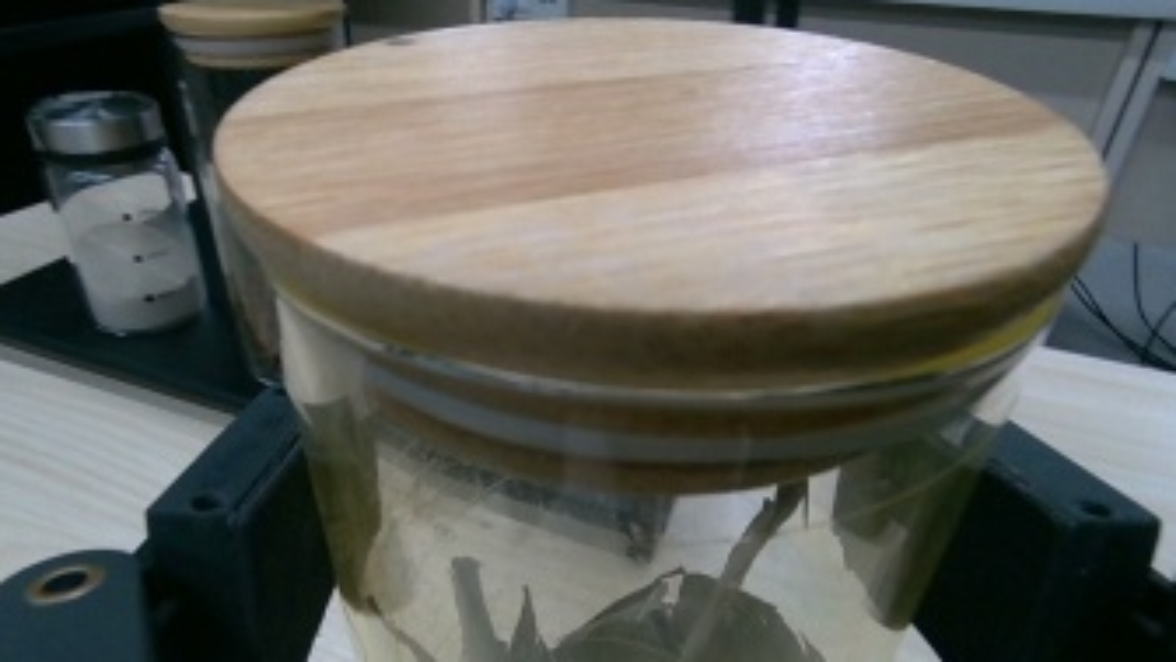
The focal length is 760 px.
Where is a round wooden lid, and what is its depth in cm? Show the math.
Location: (645, 204)
Opposite edges: (236, 206), (1100, 206)
Span in the image = 1100 - 236 = 864 px
Real span ≈ 6.0 cm
Depth = focal length × real span / span in the image = 760 × 6.0 / 864 = 5.3 cm
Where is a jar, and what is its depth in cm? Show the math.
Location: (110, 169)
Opposite edges: (84, 93), (161, 326)
Span in the image = √((161 - 84)² + (326 - 93)²) = 245 px
Real span ≈ 11.3 cm
Depth = focal length × real span / span in the image = 760 × 11.3 / 245 = 35.1 cm
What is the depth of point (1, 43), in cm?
39.4
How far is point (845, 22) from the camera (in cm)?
138.8
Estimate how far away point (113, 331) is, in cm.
38.4
